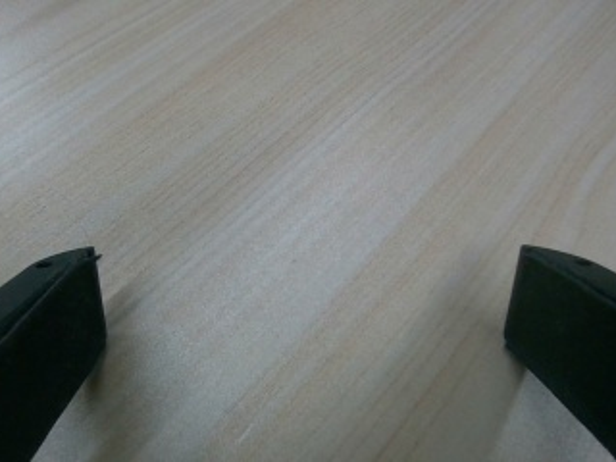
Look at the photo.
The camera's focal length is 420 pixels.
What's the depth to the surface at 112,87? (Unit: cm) ~13.3 centimetres
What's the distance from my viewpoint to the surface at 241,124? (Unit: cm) ~13.0 centimetres
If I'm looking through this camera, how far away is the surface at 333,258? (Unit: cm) ~11.1 centimetres
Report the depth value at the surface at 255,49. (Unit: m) ~0.147 metres
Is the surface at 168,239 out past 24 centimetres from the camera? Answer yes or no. no
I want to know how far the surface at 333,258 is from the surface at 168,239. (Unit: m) ~0.044 metres
